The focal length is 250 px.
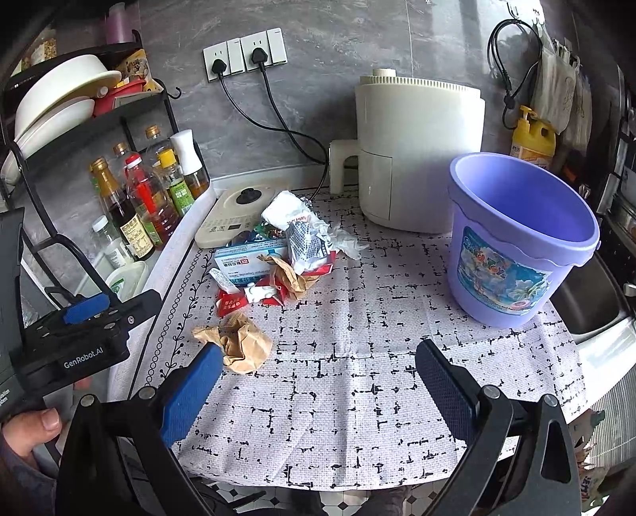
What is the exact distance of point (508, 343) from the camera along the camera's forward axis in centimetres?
23.1

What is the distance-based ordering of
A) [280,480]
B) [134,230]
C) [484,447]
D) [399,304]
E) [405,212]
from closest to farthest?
[484,447] → [280,480] → [399,304] → [405,212] → [134,230]

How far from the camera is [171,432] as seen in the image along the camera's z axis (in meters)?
0.060

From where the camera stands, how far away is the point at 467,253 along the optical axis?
8.77 inches

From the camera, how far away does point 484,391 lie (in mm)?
64

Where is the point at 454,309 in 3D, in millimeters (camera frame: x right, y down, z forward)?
(179, 48, 283)

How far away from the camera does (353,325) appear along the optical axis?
290 millimetres

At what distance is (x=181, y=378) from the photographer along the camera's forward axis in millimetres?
80

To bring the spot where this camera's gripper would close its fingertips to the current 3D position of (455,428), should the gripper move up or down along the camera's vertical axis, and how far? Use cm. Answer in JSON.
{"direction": "down", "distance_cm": 2.2}

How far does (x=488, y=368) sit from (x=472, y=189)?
0.226m

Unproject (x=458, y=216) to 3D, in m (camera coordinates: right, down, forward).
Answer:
(0.151, -0.059, 0.226)

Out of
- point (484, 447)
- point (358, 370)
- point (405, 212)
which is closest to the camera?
point (484, 447)

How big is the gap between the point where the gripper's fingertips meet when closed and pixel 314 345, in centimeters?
15.4

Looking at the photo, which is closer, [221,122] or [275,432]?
[275,432]

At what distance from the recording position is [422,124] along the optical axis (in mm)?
255

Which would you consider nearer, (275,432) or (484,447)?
(484,447)

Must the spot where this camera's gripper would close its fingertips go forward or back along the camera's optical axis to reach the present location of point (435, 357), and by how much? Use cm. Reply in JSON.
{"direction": "back", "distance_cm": 3.6}

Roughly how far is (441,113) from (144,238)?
581 mm

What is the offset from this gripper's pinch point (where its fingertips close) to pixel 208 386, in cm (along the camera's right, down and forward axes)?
(-5.1, 1.6, -3.5)

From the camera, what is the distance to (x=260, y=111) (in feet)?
1.447

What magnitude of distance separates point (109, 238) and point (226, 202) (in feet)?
0.936

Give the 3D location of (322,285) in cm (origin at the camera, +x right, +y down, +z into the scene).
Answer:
(0.7, 1.8, 34.0)

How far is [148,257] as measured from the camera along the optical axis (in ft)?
1.467

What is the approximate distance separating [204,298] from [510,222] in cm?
39.2

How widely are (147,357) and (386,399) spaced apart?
32.5 centimetres

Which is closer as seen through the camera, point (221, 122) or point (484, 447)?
point (484, 447)

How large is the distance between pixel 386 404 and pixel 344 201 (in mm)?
389
